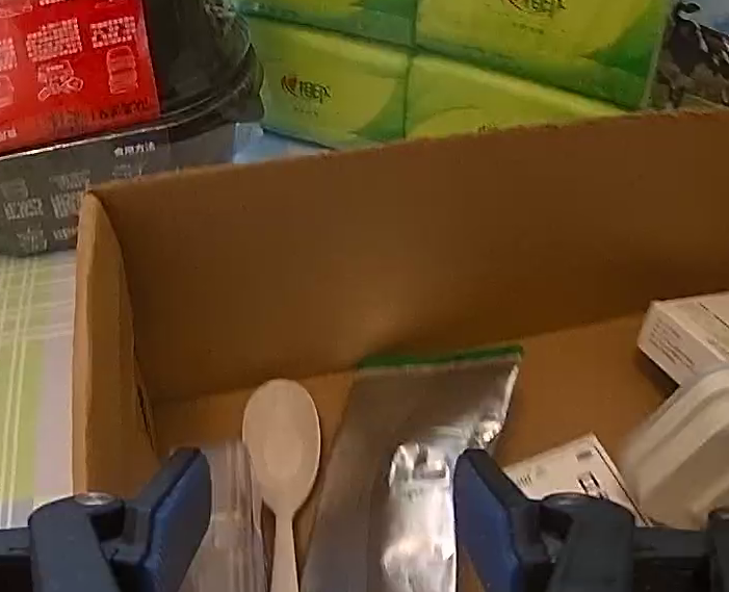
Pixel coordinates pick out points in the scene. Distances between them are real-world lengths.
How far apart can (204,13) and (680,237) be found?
261 mm

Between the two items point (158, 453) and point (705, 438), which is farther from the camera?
point (158, 453)

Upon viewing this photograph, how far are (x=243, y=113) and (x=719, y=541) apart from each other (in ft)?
1.15

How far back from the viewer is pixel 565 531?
0.10 metres

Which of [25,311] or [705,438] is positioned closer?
[705,438]

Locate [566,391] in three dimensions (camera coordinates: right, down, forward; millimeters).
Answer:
(97, 46, 362)

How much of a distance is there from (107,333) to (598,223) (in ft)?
0.72

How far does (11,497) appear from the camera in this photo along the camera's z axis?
1.030ft

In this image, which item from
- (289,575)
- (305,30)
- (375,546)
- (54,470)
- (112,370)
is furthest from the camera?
(305,30)

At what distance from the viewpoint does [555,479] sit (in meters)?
0.29

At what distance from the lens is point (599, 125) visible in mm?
297

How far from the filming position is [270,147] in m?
0.50

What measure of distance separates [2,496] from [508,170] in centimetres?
26.1

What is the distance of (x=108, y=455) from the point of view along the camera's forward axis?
0.20 meters

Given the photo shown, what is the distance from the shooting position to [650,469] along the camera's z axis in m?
0.29

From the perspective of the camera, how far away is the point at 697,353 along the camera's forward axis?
327 millimetres

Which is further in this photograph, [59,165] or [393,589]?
[59,165]

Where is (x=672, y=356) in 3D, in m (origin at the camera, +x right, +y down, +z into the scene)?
(0.143, 0.029, 0.341)

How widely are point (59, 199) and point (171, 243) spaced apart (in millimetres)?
141

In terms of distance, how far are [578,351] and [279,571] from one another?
18.9 cm

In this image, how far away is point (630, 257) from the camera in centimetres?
36.0

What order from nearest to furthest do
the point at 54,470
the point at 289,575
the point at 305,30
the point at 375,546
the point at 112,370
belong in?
the point at 112,370 < the point at 375,546 < the point at 289,575 < the point at 54,470 < the point at 305,30

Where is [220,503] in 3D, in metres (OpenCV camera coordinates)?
(-0.049, 0.071, 0.256)
